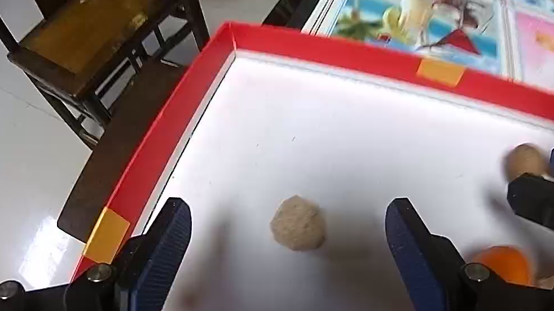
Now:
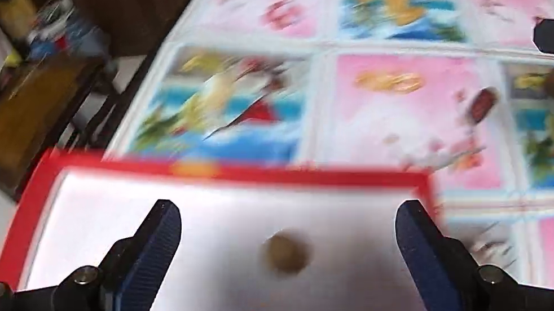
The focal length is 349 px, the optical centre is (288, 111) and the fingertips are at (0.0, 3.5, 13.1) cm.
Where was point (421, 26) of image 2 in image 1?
out of view
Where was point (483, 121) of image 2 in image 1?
out of view
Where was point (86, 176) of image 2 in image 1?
[265, 60]
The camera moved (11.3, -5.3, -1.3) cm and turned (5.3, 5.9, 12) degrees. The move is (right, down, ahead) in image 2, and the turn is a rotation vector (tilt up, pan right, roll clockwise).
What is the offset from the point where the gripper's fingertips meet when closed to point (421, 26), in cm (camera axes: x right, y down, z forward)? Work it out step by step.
Match in image 1: out of view, so can't triangulate
Estimated depth ≈ 30.9 cm
Right of the camera ≈ 12.6 cm
Down from the camera ≈ -8.1 cm
Offset = (right, down, depth) - fingertips = (12.6, -8.1, 30.9) - (0.0, 3.5, 13.1) = (12.6, -11.6, 17.8) cm
Between the fingers? no
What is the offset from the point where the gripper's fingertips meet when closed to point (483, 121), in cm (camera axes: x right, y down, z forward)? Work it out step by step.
Match in image 1: out of view, so can't triangulate
Estimated depth ≈ 23.1 cm
Right of the camera ≈ 14.6 cm
Down from the camera ≈ 0.7 cm
Offset = (right, down, depth) - fingertips = (14.6, 0.7, 23.1) - (0.0, 3.5, 13.1) = (14.6, -2.8, 10.0) cm
Between the fingers? no
